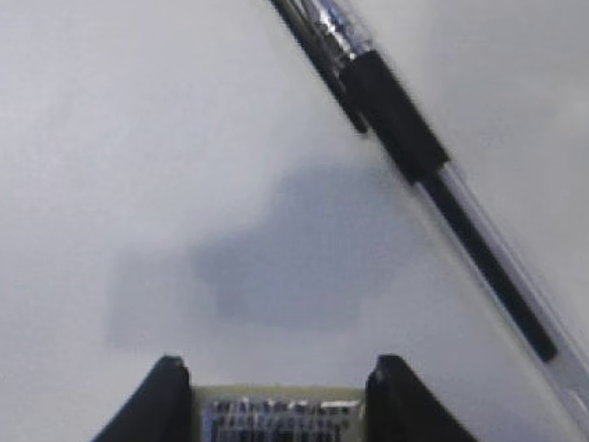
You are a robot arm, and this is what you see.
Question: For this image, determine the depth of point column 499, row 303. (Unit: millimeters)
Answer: 147mm

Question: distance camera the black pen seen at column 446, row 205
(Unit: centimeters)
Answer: 14.9cm

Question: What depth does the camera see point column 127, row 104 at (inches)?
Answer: 6.4in

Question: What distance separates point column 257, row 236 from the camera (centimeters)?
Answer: 15.5cm

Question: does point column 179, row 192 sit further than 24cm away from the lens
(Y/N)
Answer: N

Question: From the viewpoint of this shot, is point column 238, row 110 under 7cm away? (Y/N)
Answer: N

